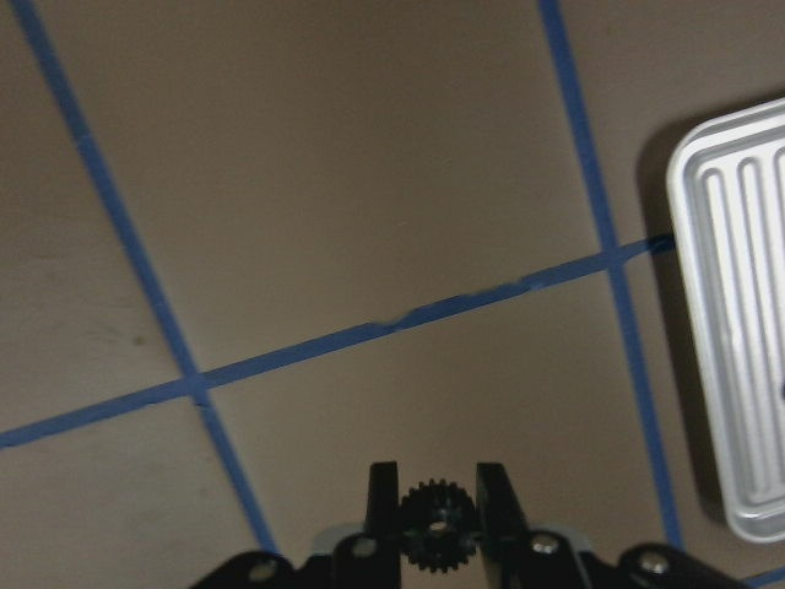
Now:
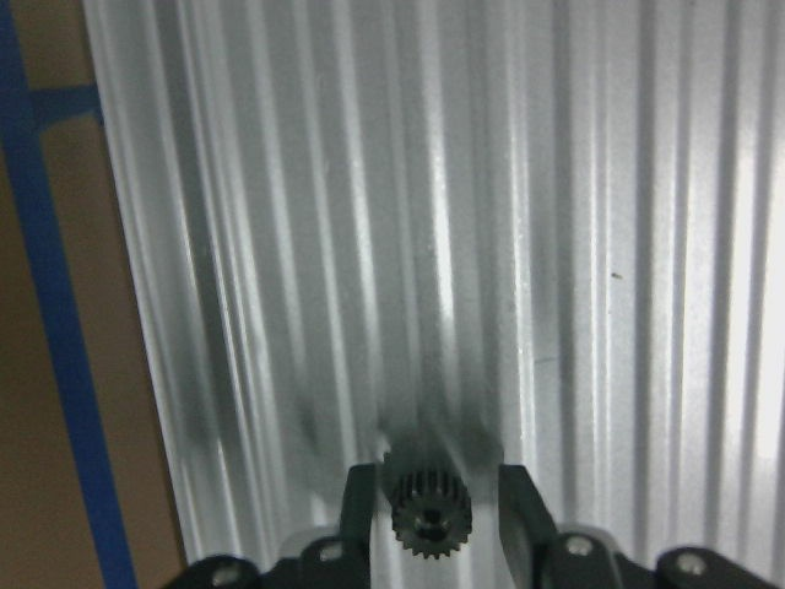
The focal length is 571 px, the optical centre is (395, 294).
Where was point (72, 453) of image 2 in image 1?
[635, 407]
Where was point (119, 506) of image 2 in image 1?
[656, 428]
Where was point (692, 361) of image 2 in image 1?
out of view
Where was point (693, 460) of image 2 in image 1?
out of view
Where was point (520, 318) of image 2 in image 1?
out of view
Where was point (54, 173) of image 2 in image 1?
[630, 279]
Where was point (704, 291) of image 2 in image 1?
out of view
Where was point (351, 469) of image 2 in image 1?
on the gripper
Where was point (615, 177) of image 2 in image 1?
out of view
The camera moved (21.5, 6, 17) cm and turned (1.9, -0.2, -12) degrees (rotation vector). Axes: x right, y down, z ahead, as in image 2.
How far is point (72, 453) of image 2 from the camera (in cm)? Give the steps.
In image 1: (635, 407)
Lens distortion: small
Without the rotation = (635, 407) rotated by (-1.9, 0.2, 12) degrees = (608, 475)
Parallax in x = 608 - 72 = 536 px
Pixels from centre = 608 - 395 = 213 px
Depth = (focal length * move right - pixels from centre * move ahead) / parallax = (571 * 21.5 - 213 * 17) / 536 = (12276.5 - 3621) / 536 = 8655.5 / 536 = 16.1 cm
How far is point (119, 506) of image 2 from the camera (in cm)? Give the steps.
In image 1: (656, 428)
Lens distortion: small
Without the rotation = (656, 428) rotated by (-1.9, 0.2, 12) degrees = (625, 501)
Parallax in x = 625 - 119 = 506 px
Pixels from centre = 625 - 395 = 230 px
Depth = (focal length * move right - pixels from centre * move ahead) / parallax = (571 * 21.5 - 230 * 17) / 506 = (12276.5 - 3910) / 506 = 8366.5 / 506 = 16.5 cm
